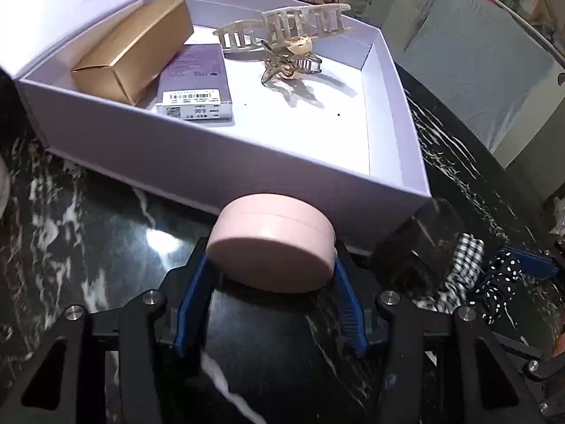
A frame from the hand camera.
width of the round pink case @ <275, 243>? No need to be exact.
4cm.
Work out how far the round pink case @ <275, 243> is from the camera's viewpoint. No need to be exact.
8cm.
